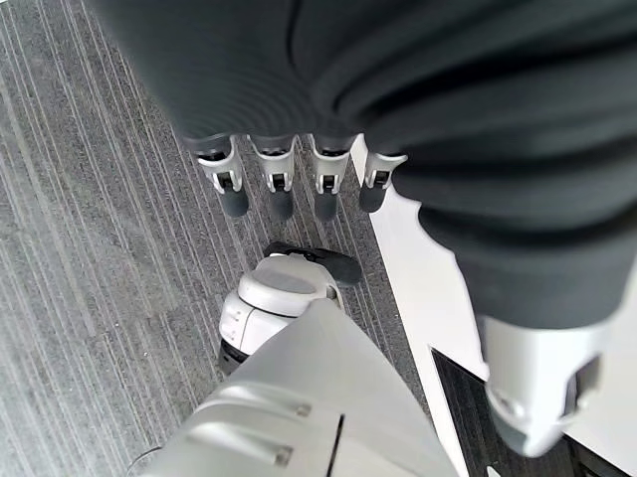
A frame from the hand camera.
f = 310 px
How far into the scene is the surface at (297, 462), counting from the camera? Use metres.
Estimated at 0.084m.
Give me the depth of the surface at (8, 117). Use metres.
Approximately 0.556m.
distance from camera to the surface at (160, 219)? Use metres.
Approximately 0.596m.
